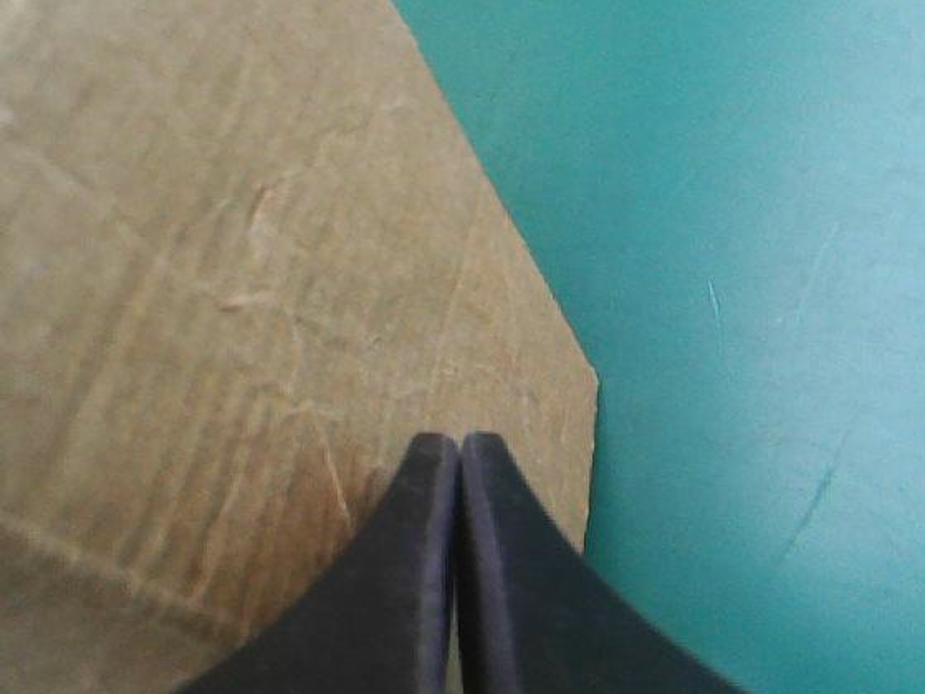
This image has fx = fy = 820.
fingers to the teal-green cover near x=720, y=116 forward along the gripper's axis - 13.9 cm.
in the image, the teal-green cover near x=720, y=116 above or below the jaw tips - Above.
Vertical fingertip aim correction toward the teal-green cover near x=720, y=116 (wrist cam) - Up.
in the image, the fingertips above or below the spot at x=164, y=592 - Above.
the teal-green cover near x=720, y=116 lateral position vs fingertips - Right 7.8 cm.
